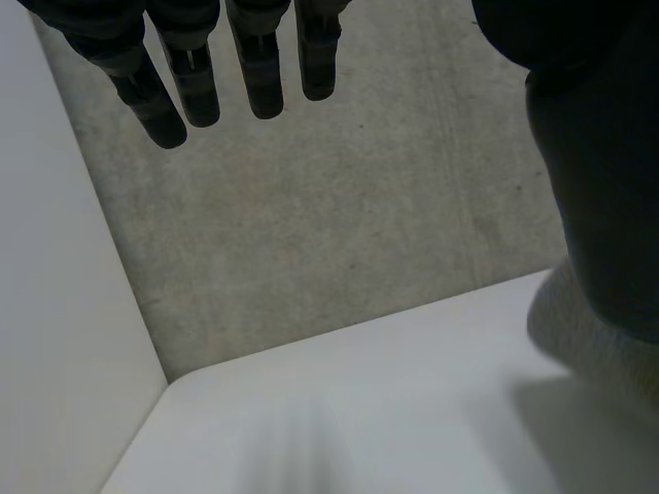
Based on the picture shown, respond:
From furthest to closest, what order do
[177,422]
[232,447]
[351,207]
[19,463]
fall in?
[351,207], [177,422], [232,447], [19,463]

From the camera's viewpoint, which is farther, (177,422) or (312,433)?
(177,422)

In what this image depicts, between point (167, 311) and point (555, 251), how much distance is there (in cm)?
67.3

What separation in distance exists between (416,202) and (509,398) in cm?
35.8

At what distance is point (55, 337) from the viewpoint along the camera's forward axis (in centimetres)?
45.6

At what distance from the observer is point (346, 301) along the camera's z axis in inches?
27.19

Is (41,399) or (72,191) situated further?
(72,191)

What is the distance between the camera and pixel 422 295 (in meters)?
0.698

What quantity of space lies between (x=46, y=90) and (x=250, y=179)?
318 millimetres

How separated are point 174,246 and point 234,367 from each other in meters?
0.221

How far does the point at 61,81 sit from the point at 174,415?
1.722 ft

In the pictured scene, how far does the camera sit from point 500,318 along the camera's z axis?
565mm

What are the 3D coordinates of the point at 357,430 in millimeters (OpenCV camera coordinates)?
(28, 184, 410)

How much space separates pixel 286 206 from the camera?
0.656 metres

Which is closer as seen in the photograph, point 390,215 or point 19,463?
point 19,463

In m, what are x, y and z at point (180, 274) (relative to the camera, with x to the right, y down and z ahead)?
(-0.247, 0.039, 0.665)

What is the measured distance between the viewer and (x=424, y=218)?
26.55 inches

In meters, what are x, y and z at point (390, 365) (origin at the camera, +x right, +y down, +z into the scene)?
(0.078, 0.149, 0.522)

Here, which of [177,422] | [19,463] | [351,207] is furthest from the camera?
[351,207]

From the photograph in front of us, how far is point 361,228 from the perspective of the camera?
0.671 m

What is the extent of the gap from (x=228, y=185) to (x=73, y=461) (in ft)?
1.343

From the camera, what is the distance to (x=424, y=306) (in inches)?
27.40

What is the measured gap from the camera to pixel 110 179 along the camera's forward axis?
63.2 centimetres
